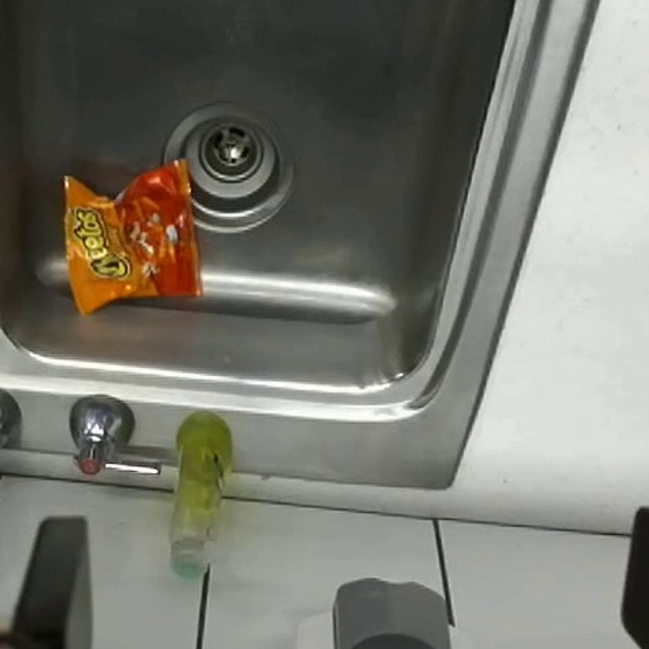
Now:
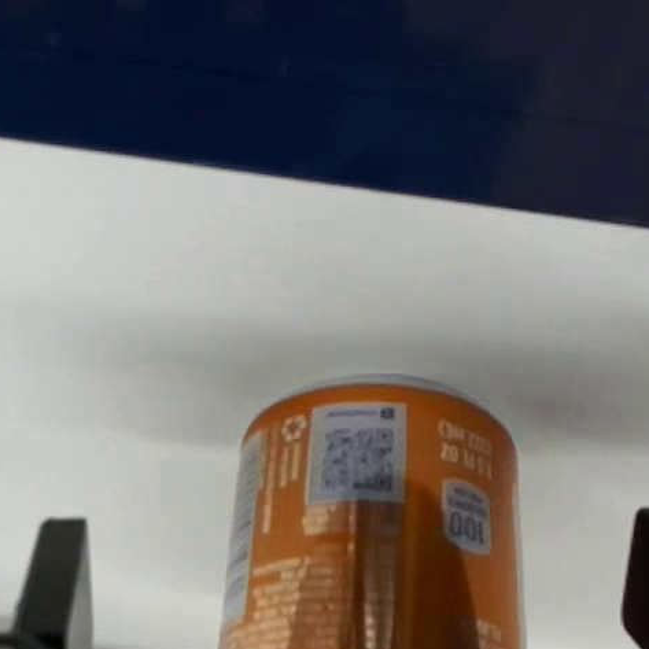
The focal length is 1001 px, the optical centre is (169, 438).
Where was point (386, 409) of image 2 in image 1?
out of view
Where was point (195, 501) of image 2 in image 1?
out of view
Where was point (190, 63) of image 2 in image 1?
out of view
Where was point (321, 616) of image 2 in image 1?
out of view
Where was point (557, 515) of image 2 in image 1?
out of view
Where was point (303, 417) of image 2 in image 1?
out of view
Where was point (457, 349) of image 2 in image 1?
out of view
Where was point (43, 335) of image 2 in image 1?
out of view
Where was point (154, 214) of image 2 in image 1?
out of view
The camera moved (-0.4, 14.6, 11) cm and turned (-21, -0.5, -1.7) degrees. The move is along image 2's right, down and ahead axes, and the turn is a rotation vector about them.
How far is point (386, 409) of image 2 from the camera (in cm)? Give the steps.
Match in image 1: out of view, so can't triangulate
Depth by eye ≈ 18.9 cm
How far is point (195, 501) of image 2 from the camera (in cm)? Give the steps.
Match in image 1: out of view, so can't triangulate
Depth by eye ≈ 24.9 cm
